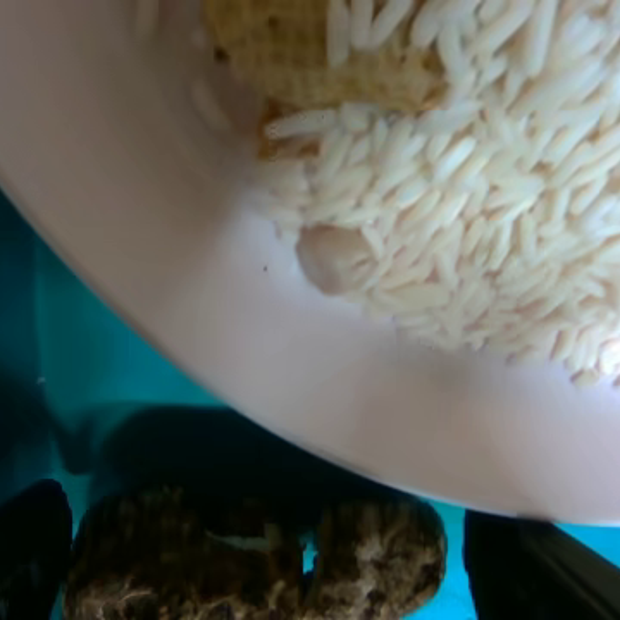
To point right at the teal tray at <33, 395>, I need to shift 3.8 centimeters to the left and 2.0 centimeters up.
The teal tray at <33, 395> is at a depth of 9.1 centimeters.
